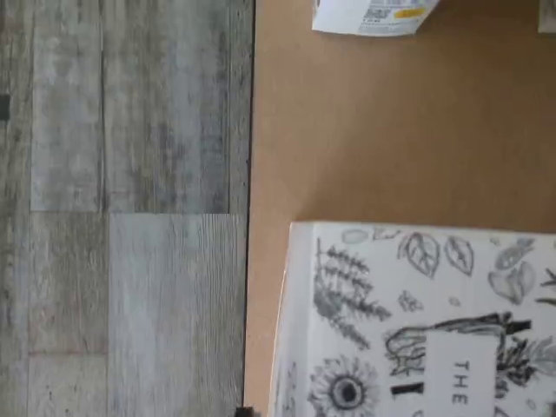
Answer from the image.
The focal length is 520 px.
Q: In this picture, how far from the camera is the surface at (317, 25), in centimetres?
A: 28.6 centimetres
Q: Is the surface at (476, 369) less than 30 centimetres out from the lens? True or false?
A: true
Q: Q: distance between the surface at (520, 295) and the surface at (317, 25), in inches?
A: 8.5 inches
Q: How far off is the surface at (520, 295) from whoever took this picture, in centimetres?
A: 11.0 centimetres
